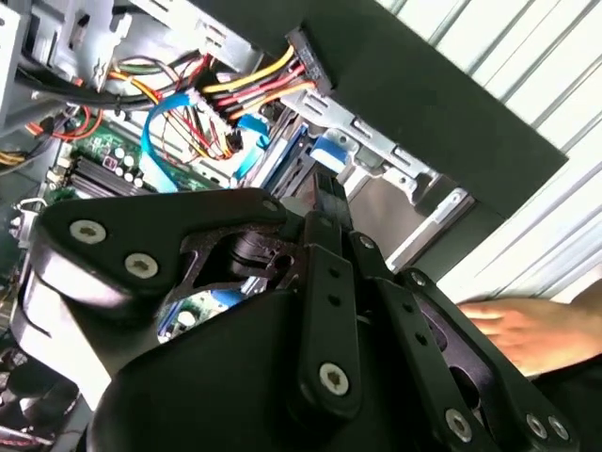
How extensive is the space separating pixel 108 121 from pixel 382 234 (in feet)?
0.821

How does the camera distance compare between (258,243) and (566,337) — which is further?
(566,337)

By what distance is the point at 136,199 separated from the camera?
0.285 ft

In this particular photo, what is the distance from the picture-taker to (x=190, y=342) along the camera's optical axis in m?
0.066

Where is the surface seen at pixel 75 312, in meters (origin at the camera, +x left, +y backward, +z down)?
(0.041, -0.068, 0.016)

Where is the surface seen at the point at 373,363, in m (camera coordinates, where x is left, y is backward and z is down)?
(-0.017, -0.083, 0.031)

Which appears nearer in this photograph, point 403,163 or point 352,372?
point 352,372

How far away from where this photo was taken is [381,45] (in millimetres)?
135

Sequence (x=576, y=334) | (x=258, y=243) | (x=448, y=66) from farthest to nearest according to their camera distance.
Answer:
1. (x=576, y=334)
2. (x=448, y=66)
3. (x=258, y=243)

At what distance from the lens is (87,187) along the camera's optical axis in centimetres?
33.6

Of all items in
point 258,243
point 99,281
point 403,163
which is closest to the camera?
point 99,281

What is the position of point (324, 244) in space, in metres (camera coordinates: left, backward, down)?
(-0.007, -0.111, 0.006)

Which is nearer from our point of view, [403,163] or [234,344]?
[234,344]

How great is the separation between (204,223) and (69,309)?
3.5 centimetres

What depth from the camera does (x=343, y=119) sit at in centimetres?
15.4

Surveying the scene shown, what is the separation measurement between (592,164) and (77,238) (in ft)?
1.361

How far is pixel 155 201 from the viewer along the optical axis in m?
0.089

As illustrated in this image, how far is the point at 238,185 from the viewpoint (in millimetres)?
282

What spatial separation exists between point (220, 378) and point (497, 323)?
16.53 inches

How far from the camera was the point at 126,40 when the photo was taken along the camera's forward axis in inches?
11.32

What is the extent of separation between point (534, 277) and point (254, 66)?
0.399m

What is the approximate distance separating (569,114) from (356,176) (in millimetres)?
190

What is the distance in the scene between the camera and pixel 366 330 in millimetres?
92
